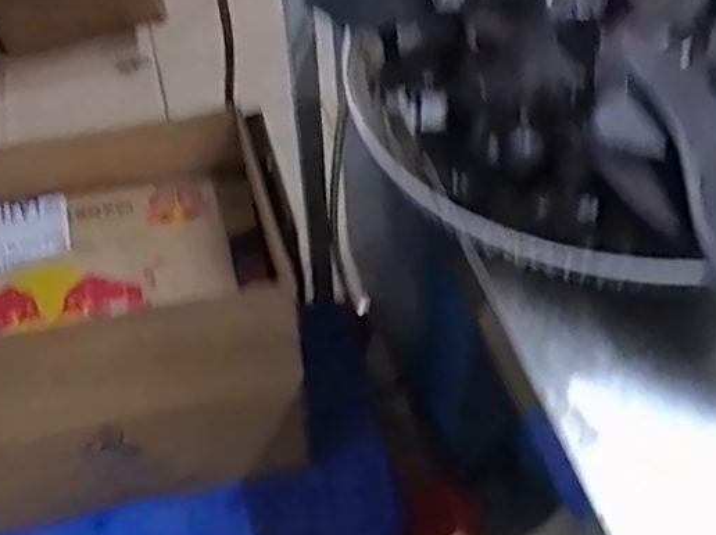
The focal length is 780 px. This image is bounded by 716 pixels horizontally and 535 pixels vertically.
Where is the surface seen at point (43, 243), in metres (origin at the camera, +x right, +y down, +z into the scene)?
(-0.365, -0.028, 0.896)

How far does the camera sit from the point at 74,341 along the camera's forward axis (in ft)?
2.417

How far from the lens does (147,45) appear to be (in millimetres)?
2078

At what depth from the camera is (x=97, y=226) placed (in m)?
0.912

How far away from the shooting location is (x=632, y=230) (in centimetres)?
52.6

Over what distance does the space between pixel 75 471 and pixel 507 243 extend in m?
0.607

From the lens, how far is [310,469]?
3.233 feet

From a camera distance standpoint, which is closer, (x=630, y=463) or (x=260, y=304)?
(x=630, y=463)

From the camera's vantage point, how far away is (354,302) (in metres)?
1.217

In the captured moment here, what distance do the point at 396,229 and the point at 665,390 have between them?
2.125 ft

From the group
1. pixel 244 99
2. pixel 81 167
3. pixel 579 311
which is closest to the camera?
pixel 579 311

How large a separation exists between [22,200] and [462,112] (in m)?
0.616

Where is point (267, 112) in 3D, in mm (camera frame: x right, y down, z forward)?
(-154, -259, 1329)

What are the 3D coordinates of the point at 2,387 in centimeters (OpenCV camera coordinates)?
(-34.7, 11.7, 74.2)

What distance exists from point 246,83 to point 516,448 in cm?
72.4

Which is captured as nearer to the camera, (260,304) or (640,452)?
(640,452)

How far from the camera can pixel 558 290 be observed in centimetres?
55.8

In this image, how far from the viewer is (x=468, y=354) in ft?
3.649

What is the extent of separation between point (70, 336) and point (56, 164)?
26.6 cm

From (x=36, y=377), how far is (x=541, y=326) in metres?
0.492

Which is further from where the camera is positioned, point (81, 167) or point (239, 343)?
point (81, 167)

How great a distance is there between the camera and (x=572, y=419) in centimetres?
50.1

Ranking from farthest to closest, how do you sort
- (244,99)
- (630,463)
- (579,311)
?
1. (244,99)
2. (579,311)
3. (630,463)
